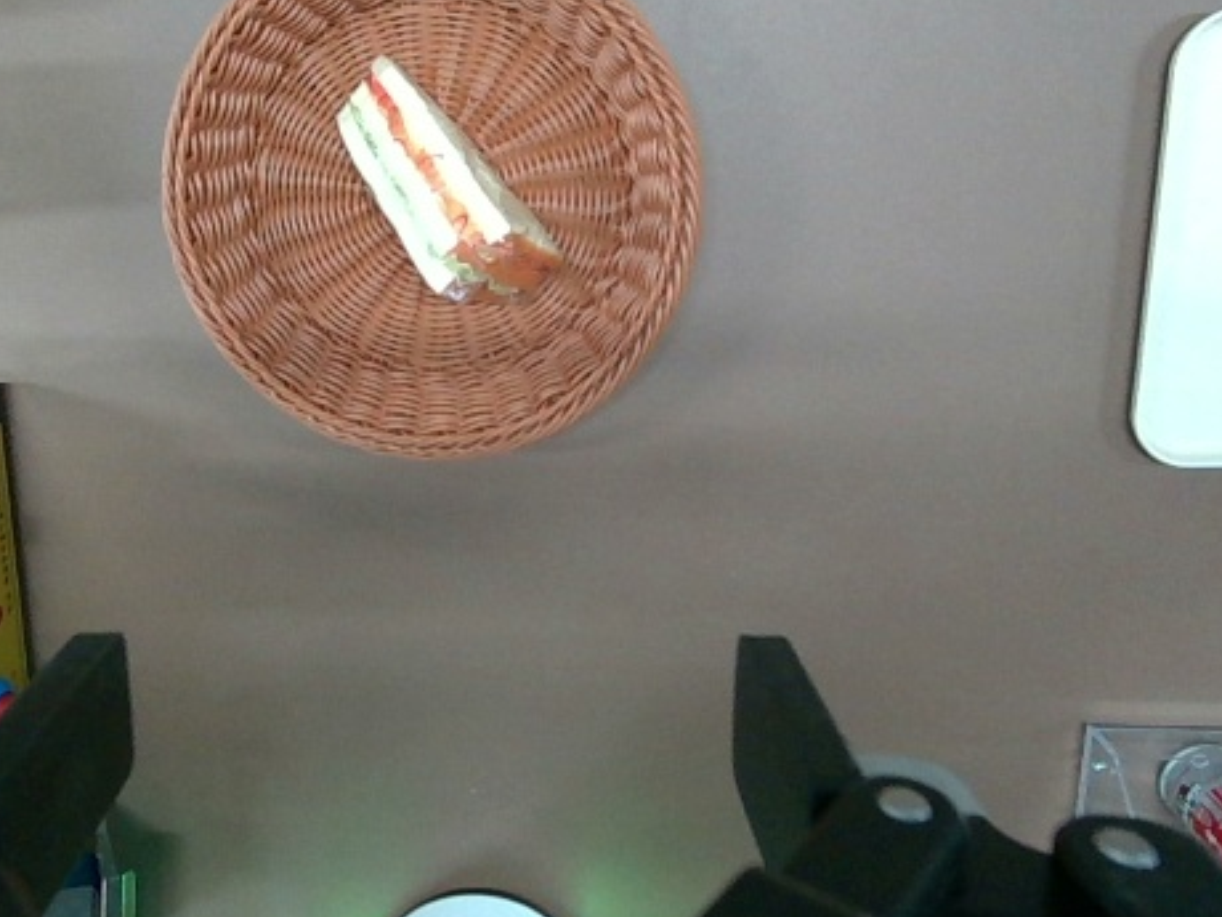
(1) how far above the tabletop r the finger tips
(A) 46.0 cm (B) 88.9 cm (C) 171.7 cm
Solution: (A)
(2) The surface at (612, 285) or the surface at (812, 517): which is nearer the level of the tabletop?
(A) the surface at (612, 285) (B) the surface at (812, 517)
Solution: (B)
